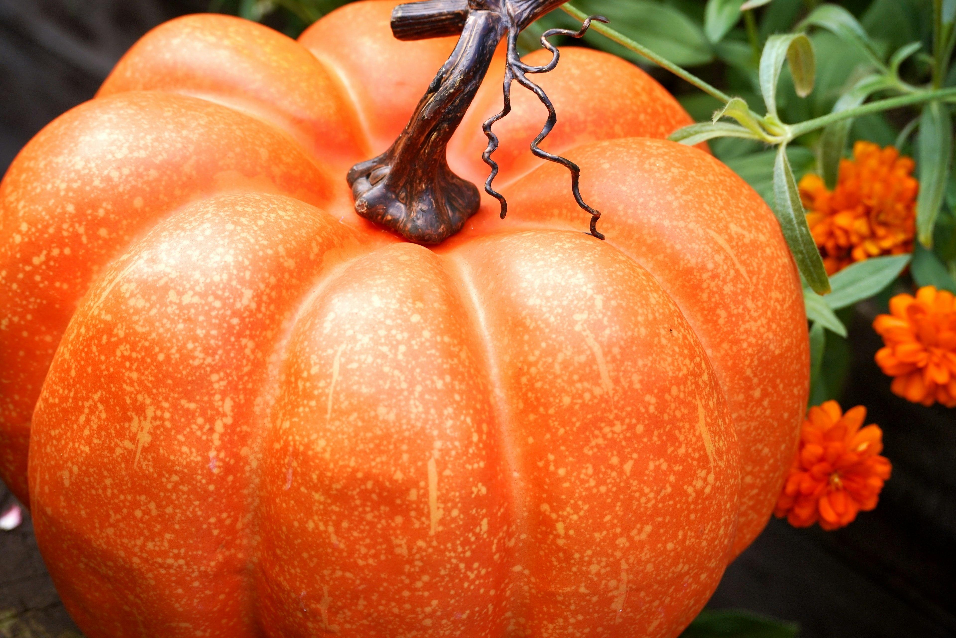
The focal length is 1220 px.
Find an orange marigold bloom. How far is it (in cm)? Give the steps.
Position in the image: (863, 206)
Opposite edges: (822, 255), (905, 157)
Size in pixels = √((905 - 822)² + (255 - 157)²) = 128 px
True size ≈ 5.6 cm
Depth = focal length · true size / size in pixels = 1220 · 5.6 / 128 = 53.4 cm
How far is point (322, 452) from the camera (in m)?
0.366
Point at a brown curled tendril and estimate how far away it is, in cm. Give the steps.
Position in the image: (522, 78)
Opposite edges: (512, 21), (593, 235)
Size in pixels = √((593 - 512)² + (235 - 21)²) = 229 px
True size ≈ 7.2 cm
Depth = focal length · true size / size in pixels = 1220 · 7.2 / 229 = 38.4 cm
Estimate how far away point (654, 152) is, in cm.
42.6
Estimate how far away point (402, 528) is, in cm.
36.7
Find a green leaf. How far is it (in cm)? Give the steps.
Position in the image: (796, 225)
Opposite edges: (777, 150), (825, 303)
Size in pixels = √((825 - 777)² + (303 - 150)²) = 160 px
True size ≈ 5.9 cm
Depth = focal length · true size / size in pixels = 1220 · 5.9 / 160 = 45.0 cm
